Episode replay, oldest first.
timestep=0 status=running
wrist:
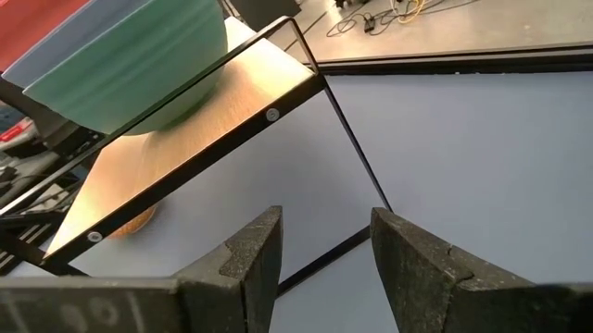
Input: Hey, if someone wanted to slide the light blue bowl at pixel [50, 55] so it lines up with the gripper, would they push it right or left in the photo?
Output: right
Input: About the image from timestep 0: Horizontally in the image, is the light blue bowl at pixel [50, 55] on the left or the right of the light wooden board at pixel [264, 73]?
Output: left
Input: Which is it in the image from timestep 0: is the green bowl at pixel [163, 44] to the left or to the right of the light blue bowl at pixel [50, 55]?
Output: right
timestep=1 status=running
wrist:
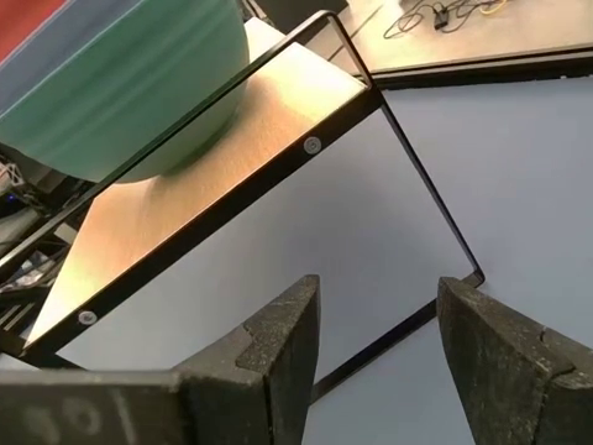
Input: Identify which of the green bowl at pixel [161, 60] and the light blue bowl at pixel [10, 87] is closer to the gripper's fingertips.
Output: the green bowl
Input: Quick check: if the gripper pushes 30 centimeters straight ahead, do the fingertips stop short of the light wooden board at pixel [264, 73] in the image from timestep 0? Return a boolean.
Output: false
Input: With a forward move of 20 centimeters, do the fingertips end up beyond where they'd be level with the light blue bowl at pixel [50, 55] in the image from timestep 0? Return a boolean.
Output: true
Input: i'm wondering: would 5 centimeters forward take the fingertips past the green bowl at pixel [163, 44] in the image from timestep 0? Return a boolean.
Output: false
